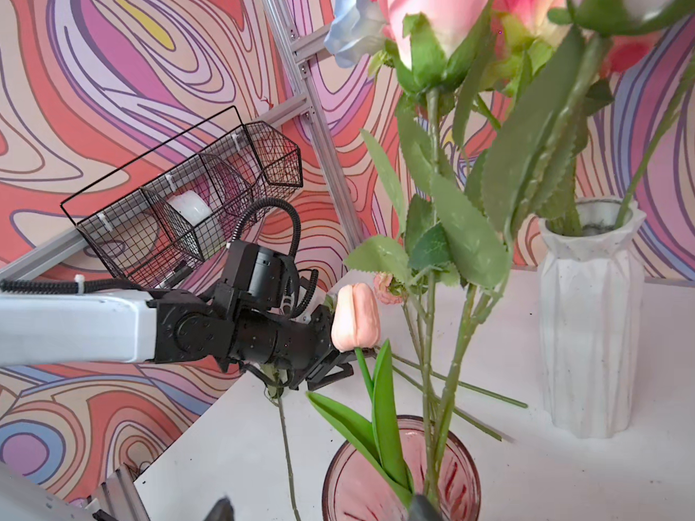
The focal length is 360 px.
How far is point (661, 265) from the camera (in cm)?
53.3
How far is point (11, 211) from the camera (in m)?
0.534
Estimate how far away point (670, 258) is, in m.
0.522
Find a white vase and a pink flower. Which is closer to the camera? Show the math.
White vase: pixel (591, 268), depth ≈ 29.4 cm
Pink flower: pixel (354, 323), depth ≈ 23.5 cm
Compare the depths: 23.5 < 29.4
Answer: pink flower
